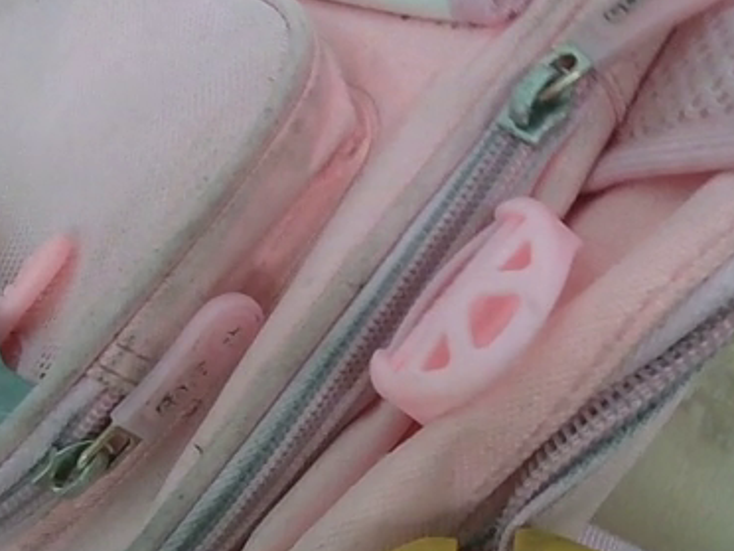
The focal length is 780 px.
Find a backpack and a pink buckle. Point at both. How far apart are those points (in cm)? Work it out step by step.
Backpack: pixel (612, 68), depth ≈ 11.1 cm
Pink buckle: pixel (486, 307), depth ≈ 9.6 cm
Offset across the image ≈ 3.9 cm
Depth offset = 11.1 - 9.6 = 1.5 cm
Total distance = sqrt(offset across the image^2 + depth offset^2) = sqrt(3.9^2 + 1.5^2) = 4.2 cm
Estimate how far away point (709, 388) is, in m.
0.23
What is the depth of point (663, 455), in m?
0.22
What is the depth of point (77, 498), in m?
0.14
